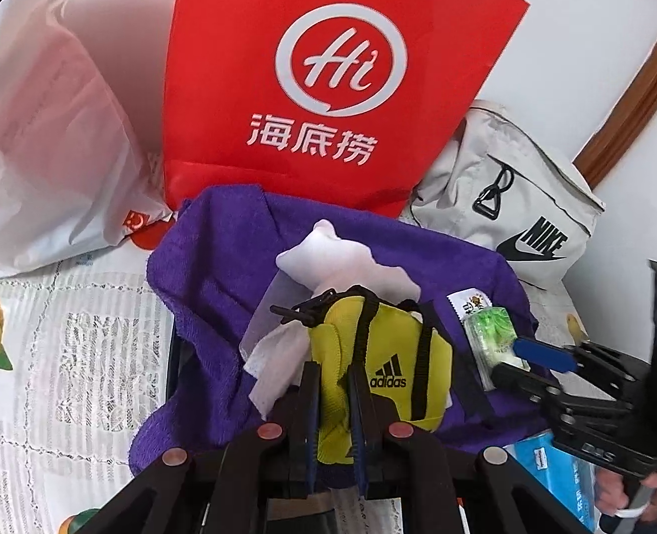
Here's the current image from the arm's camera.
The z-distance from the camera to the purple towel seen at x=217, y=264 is 0.215 metres.
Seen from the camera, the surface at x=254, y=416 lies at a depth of 0.165 metres.
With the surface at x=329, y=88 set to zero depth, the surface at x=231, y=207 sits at 0.043 metres.
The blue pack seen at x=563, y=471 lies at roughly 0.151 metres from the camera.
